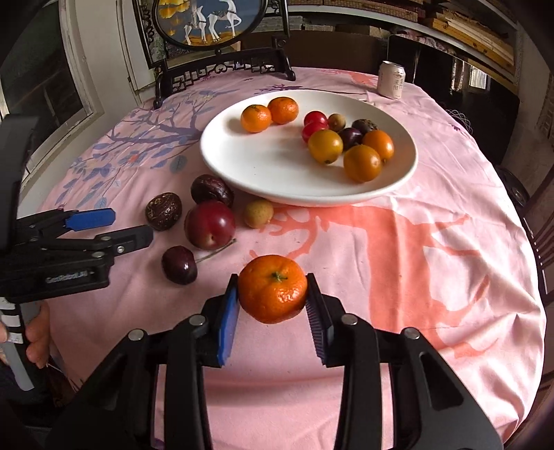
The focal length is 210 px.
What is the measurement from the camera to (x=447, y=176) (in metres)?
0.201

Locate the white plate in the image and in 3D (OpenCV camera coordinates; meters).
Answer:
(262,172), at (-0.011, -0.055, 0.214)

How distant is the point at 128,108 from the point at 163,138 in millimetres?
1270

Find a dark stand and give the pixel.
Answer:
(207, 27)

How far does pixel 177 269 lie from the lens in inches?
5.49

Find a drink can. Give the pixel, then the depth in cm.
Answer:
(391,80), 34.3 cm

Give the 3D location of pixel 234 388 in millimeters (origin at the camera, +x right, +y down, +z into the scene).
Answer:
(-25, 101, 103)

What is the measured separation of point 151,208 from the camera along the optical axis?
0.178m

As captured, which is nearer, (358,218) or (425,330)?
(425,330)

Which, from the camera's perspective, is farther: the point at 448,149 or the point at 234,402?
the point at 448,149

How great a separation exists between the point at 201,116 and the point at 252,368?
386mm

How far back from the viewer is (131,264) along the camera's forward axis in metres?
0.164

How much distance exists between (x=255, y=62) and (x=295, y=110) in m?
0.378

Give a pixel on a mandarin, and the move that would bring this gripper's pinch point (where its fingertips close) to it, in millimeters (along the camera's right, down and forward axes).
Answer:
(272, 289), offset (-2, -6, -28)

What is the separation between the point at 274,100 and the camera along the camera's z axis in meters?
0.259

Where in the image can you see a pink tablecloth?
(415,260)

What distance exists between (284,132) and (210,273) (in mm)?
203

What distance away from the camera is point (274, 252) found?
0.166m

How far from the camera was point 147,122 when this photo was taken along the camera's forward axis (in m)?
0.386

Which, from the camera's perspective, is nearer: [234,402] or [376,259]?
[234,402]

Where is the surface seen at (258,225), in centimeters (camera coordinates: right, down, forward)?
(-1.3, -0.1, 17.2)

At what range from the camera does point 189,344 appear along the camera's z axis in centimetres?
6.1
